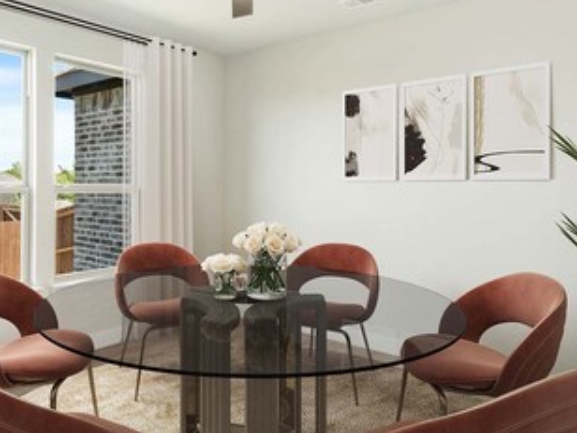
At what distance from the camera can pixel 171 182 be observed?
4399 mm

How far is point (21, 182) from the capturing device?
143 inches

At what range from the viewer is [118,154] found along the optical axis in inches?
165

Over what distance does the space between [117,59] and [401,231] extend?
2.55 metres

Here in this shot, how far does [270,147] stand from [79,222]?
179cm

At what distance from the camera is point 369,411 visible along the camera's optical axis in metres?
3.15

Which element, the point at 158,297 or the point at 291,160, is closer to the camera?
the point at 158,297

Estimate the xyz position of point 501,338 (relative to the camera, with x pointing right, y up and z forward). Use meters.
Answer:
(1.35, -0.78, 3.77)

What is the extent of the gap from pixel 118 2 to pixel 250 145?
1821 millimetres

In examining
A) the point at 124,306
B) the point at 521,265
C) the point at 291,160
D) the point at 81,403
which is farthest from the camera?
the point at 291,160

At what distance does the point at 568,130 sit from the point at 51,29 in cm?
346

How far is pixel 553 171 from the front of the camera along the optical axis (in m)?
3.54

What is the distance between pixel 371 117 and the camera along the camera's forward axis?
4.27 meters

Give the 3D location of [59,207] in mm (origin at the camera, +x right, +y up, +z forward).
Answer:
(-1715, 71, 3890)

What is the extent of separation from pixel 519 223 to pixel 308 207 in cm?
164

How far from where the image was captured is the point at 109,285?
289 centimetres

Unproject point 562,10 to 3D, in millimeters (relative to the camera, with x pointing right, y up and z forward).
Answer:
(1632, 1252, 3455)

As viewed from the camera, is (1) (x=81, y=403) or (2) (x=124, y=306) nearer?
(2) (x=124, y=306)

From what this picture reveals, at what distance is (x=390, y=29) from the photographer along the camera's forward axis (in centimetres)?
415

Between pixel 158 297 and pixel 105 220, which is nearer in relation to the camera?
pixel 158 297

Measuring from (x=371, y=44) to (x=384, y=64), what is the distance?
0.67 feet

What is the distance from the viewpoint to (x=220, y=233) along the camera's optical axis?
5.16 meters

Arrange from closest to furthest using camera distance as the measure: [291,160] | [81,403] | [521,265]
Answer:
1. [81,403]
2. [521,265]
3. [291,160]
